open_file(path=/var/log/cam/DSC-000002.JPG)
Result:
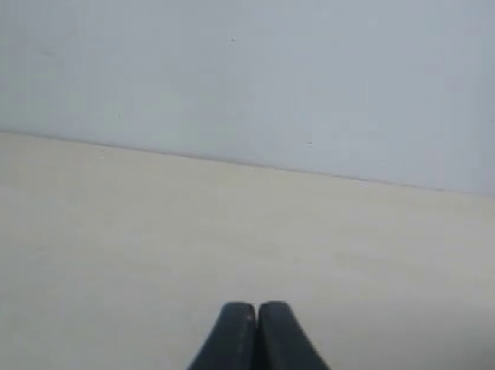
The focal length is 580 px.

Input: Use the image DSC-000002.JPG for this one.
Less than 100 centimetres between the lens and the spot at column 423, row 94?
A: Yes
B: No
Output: A
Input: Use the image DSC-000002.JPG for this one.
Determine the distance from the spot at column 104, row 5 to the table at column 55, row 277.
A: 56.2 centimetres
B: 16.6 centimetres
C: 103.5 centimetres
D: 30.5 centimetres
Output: D
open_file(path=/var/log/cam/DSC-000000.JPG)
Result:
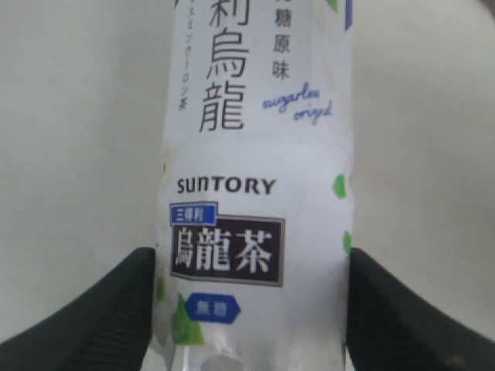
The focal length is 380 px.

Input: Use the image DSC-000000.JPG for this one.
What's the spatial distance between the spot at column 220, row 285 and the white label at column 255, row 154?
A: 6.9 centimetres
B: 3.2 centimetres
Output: B
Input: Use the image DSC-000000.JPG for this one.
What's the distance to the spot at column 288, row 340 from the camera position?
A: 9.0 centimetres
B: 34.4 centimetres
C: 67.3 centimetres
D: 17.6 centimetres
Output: A
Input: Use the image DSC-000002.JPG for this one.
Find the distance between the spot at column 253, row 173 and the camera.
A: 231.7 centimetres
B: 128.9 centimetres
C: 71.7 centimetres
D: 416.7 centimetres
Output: C
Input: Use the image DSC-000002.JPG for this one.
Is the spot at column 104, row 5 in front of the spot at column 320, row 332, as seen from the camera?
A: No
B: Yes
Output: A
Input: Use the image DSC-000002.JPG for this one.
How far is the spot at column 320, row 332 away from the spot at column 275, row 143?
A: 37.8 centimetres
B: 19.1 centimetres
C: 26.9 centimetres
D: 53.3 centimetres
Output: C
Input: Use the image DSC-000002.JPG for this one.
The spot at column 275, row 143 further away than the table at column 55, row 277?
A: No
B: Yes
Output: B
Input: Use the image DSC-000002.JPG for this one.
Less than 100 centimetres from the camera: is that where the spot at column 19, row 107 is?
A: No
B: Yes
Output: B
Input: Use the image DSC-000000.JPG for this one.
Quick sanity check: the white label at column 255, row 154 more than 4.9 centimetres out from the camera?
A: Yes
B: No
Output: A
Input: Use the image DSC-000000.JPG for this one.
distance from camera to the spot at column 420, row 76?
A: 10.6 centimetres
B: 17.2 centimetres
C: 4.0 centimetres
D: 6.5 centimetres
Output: B
